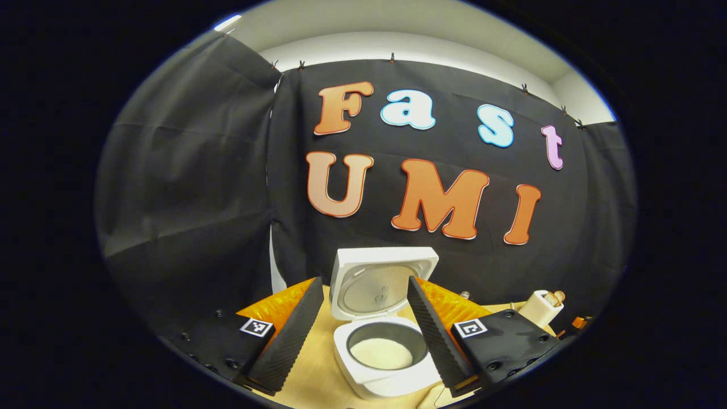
[INFO] the surface at [299, 301] range from camera: 10.4 centimetres
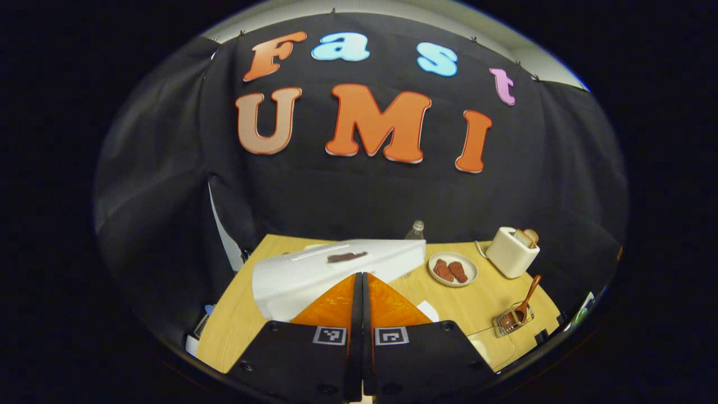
[INFO] the surface at [263, 99] range from camera: 51.7 centimetres
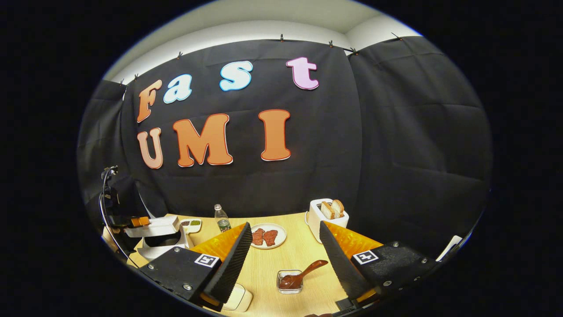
[INFO] the surface at [269, 153] range from camera: 75.0 centimetres
